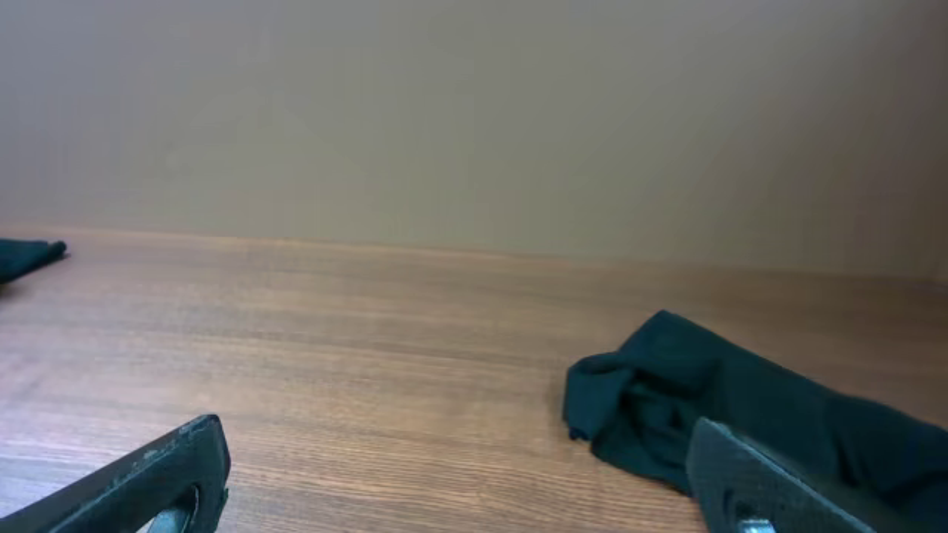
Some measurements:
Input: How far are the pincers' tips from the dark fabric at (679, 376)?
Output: ~28.6 cm
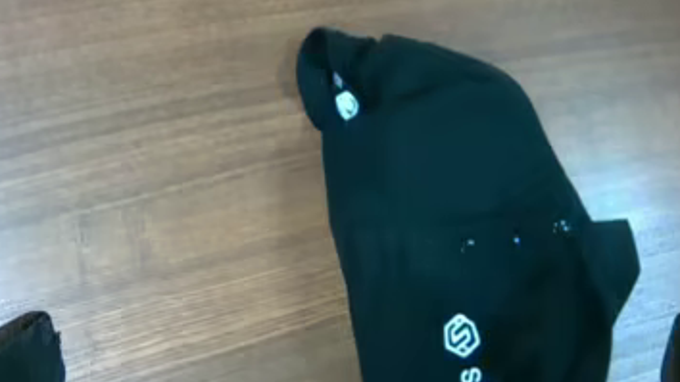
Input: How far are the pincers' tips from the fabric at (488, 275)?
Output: ~29.5 cm
